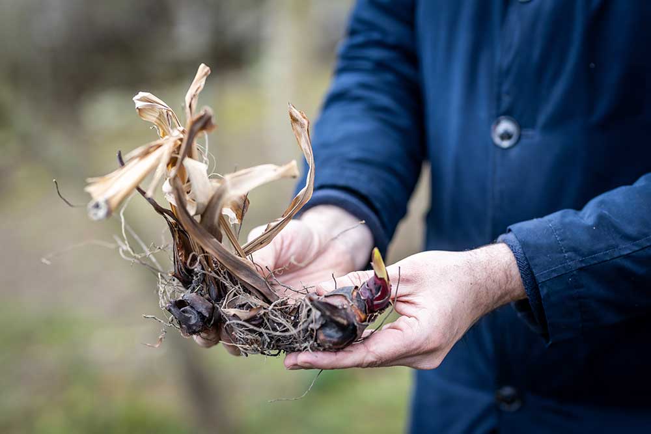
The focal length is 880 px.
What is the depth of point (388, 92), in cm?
87.5
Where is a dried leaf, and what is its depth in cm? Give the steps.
Position in the image: (301, 195)
Edges: (252, 252), (309, 121)
Span in the image = √((309 − 252)² + (252 − 121)²) = 143 px
Actual span ≈ 11.2 cm
Depth = focal length × actual span / span in the image = 880 × 11.2 / 143 = 68.9 cm
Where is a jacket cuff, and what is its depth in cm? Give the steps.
Position in the image: (549, 288)
Edges: (534, 219), (566, 338)
Span in the image = √((566 − 534)² + (338 − 219)²) = 123 px
Actual span ≈ 9.2 cm
Depth = focal length × actual span / span in the image = 880 × 9.2 / 123 = 65.8 cm
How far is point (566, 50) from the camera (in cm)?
74.3
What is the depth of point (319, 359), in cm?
62.8
